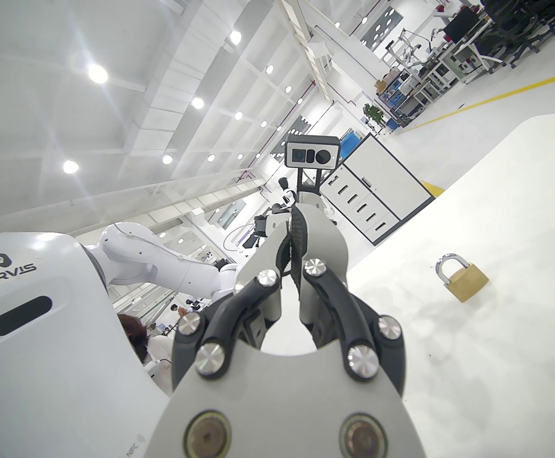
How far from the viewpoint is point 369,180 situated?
6.770 ft

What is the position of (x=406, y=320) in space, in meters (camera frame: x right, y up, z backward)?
(0.187, -0.157, -0.305)

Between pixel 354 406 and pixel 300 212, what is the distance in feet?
0.30

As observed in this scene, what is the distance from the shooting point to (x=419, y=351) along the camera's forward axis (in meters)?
0.25

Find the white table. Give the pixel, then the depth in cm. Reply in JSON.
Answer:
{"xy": [498, 182], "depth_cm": 34.8}

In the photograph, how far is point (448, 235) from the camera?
36.2 cm

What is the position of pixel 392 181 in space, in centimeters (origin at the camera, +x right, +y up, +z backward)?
(105.9, 34.9, -198.9)

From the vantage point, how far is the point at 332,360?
6.6 cm

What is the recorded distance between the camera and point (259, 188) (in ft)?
23.92

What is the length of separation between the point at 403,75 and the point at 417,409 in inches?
261.16

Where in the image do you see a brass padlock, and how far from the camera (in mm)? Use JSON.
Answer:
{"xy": [466, 279], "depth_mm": 242}

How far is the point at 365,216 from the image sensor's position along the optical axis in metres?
2.17

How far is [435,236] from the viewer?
39.0cm

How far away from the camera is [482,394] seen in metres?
0.16

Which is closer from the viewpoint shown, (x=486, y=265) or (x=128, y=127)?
(x=486, y=265)

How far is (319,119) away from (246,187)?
3291 millimetres

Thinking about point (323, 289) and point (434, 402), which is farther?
point (434, 402)

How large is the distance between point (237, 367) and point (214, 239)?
6.63 m

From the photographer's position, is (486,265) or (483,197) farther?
(483,197)
